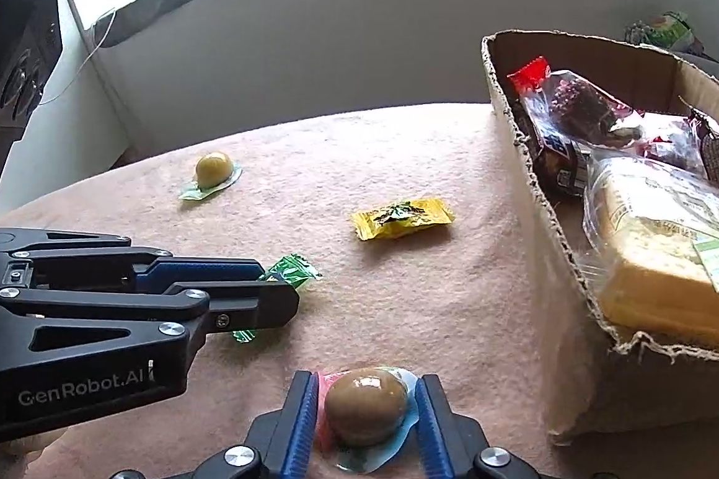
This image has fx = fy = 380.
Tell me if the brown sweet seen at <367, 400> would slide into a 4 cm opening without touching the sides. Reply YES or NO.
YES

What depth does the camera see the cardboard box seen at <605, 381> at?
6.8 cm

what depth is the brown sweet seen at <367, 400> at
11.2 cm

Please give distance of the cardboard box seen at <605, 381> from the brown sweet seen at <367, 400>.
6.8 cm

